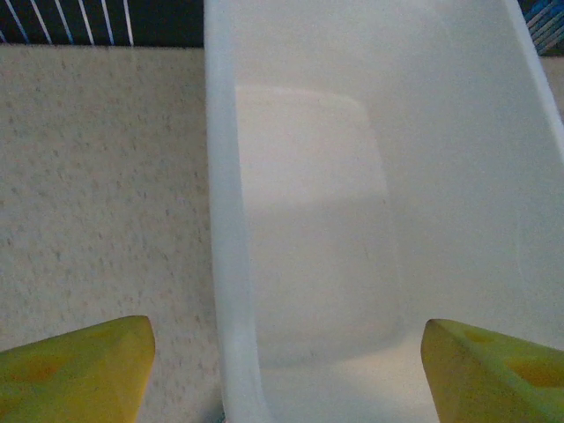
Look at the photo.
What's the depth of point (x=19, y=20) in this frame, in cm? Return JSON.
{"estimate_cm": 30.3}
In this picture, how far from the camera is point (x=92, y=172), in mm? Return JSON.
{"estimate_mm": 302}
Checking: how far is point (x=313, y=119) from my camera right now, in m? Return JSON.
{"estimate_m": 0.388}
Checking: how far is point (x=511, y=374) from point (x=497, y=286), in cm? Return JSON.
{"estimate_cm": 22.9}
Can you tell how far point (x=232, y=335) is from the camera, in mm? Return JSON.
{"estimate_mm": 127}
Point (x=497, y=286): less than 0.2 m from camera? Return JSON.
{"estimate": false}
